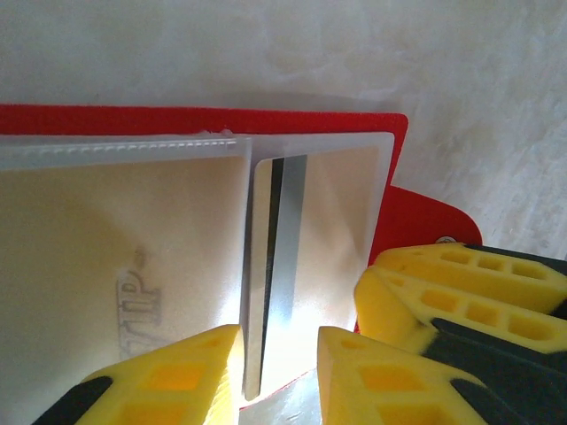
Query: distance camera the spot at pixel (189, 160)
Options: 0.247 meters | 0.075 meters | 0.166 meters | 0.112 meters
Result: 0.075 meters
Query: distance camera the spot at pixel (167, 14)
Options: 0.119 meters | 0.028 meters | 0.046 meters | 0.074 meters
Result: 0.074 meters
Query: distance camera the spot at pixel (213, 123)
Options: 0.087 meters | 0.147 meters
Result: 0.087 meters
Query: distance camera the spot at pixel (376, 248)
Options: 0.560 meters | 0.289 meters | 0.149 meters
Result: 0.149 meters
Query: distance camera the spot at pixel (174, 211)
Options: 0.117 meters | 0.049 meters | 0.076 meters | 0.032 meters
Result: 0.076 meters
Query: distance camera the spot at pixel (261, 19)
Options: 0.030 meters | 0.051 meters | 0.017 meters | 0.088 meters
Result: 0.088 meters
